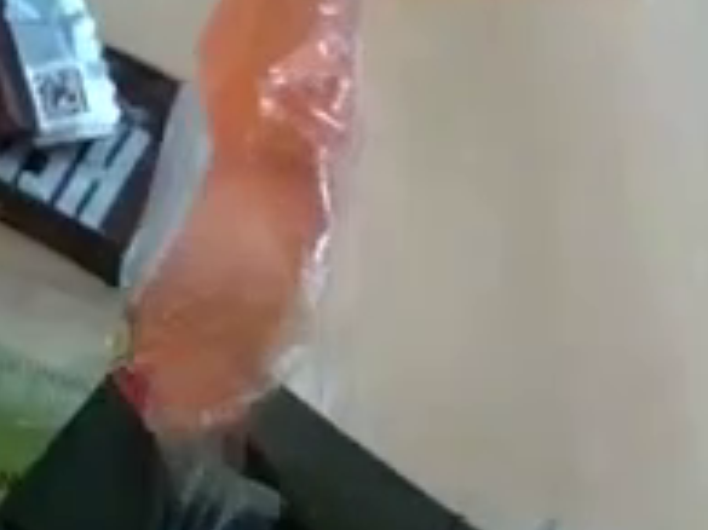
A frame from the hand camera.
**distance from camera to pixel (299, 415)?**
About 0.097m.

**Guess how far pixel (118, 255) is from the lens.**
About 0.142m.

**Between pixel (16, 350) and pixel (629, 136), which is further from where the shot was taken?**
Pixel (629, 136).

**Give me the range from the camera to pixel (470, 288).**
About 0.158m.

**Range to pixel (110, 459)?**
About 0.084m.

**What's the depth to pixel (125, 74)?**
About 0.148m.

